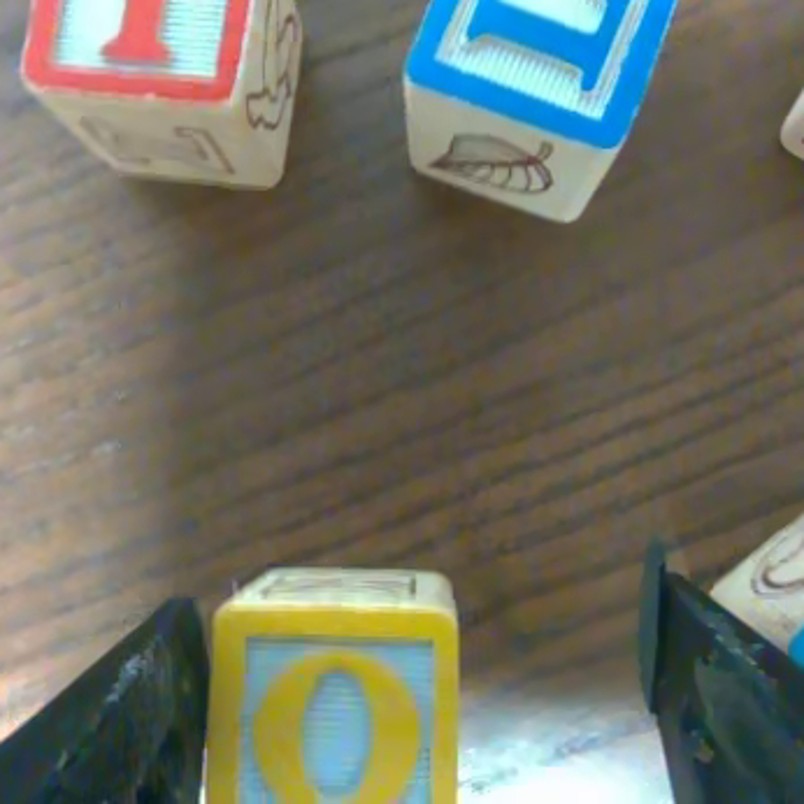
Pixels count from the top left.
[request] If you pan a magnifier downward starting at the photo's top edge, which of the blue-edged cube at pixel (537, 47) or the yellow lettered cube at pixel (335, 637) does it pass over first?
[reply] the blue-edged cube
[request] Sweeping your gaze from the left side of the picture, which of the yellow lettered cube at pixel (335, 637) or the blue-edged cube at pixel (537, 47) would you notice later?
[reply] the blue-edged cube
[request] In a mirror-image copy of this photo, is the yellow lettered cube at pixel (335, 637) to the left or right of the blue-edged cube at pixel (537, 47)?
[reply] right
